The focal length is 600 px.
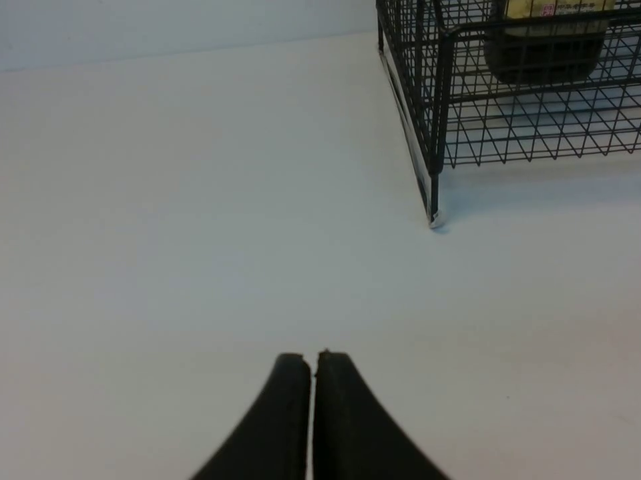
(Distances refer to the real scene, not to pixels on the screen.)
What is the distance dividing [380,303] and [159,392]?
4.67 inches

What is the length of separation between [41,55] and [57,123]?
0.107 m

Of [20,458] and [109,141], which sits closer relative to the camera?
[20,458]

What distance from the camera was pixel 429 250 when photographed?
341 mm

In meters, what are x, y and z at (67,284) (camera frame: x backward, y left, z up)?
(-0.343, 0.146, -0.026)

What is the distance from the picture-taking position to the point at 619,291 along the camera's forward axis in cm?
30.9

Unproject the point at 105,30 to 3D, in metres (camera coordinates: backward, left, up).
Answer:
(-0.538, 0.193, 0.188)

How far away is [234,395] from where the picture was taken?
0.279 metres

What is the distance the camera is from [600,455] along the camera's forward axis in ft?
0.806

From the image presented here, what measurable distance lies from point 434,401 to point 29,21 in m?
0.474

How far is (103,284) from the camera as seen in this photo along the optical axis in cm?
34.1

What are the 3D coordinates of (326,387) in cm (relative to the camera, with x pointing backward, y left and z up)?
(-10.0, -0.1, -2.5)

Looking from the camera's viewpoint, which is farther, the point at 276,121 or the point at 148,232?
the point at 276,121

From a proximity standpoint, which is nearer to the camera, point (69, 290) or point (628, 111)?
point (69, 290)

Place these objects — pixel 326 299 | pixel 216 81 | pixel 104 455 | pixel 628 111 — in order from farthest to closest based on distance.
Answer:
1. pixel 216 81
2. pixel 628 111
3. pixel 326 299
4. pixel 104 455

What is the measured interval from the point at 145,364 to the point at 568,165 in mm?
281

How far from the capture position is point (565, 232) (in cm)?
34.3

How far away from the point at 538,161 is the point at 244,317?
21.6 cm

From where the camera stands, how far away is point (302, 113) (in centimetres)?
46.4

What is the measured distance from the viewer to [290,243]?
355 mm

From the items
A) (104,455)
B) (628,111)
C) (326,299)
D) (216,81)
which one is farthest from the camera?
(216,81)

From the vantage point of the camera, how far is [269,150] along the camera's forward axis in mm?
430

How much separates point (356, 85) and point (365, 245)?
0.621 ft
